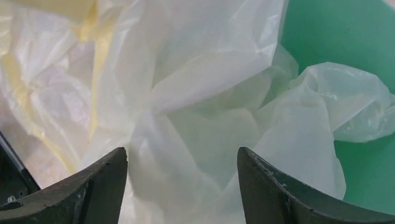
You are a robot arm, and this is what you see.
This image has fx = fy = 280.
In this picture, how far from the camera is the bin at (x=359, y=36)?

24.0 centimetres

In this picture, how far from the camera is the bag at (x=364, y=109)?

21.9 centimetres

In this picture, how far from the camera is point (x=92, y=188)?

9.3 centimetres

In this picture, how far from the camera is point (x=71, y=104)?

24.0 centimetres

In this picture, how far from the camera is point (x=361, y=72)?

21.5 centimetres

In this picture, how far from the camera is point (x=35, y=54)?

22.3 centimetres

What's the depth to point (x=310, y=26)?

28.5 centimetres

